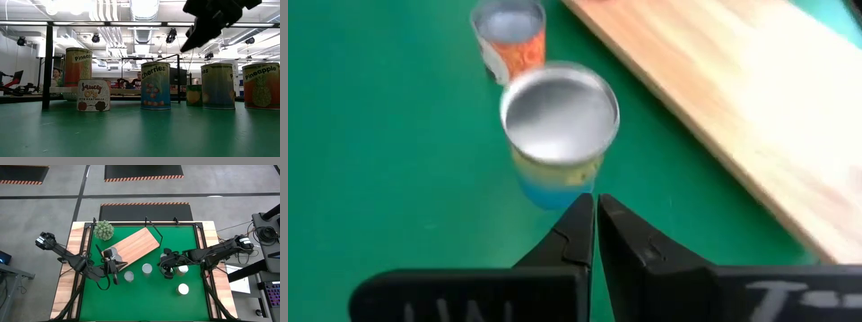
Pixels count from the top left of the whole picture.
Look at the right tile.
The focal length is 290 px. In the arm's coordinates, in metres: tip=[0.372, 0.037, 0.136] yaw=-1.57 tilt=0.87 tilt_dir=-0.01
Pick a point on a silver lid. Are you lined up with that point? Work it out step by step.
Silver lid: pixel (560, 116)
Going straight down, the gripper lands at: (583, 268)
Gap right in the picture ≈ -0.018 m
Gap up in the picture ≈ 0.066 m
Picture right, in the arm's axes = (cos(yaw), sin(yaw)) = (cos(-1.57), sin(-1.57)) = (0.001, -1.000)
Picture up, in the arm's axes = (-sin(yaw), cos(yaw)) = (1.000, 0.001)
Move = gap right × picture right + gap up × picture up = -0.018 × (0.001, -1.000) + 0.066 × (1.000, 0.001) = (0.066, 0.018) m
New position = tip + move = (0.372, 0.037) + (0.066, 0.018) = (0.438, 0.055) m
Length of the move = √(0.066² + 0.018²) = 0.068 m
Lined up (within 0.02 m)? 0.068 ≥ 0.02, so no
